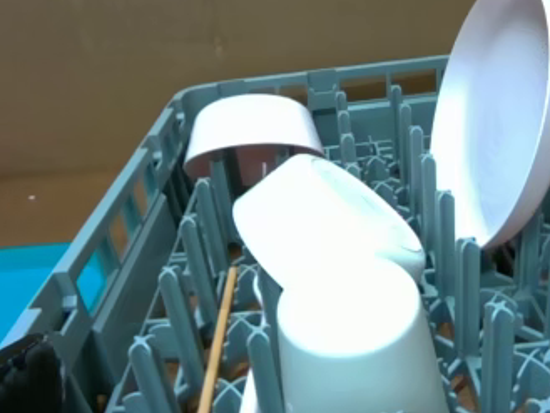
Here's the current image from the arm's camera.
Move the end effector until it points at the cup seen at 360,372 — how far in each direction, sideways and vertical? Roughly is fine. -> 1in to the right and 3in down to line up with the cup seen at 360,372.
How far forward, along the gripper's axis, is the chopstick from the tips of the jaws? Roughly is fine. -> About 10in, forward only.
fingertips—the white bowl seen at 251,124 distance? Roughly is fine. -> Around 13in to the white bowl seen at 251,124.
how far ahead of the gripper tips is the cup seen at 360,372 along its axis
Roughly is fine. -> The cup seen at 360,372: 3in.
left or right to line up w/ the chopstick? -> From what I can see, left.
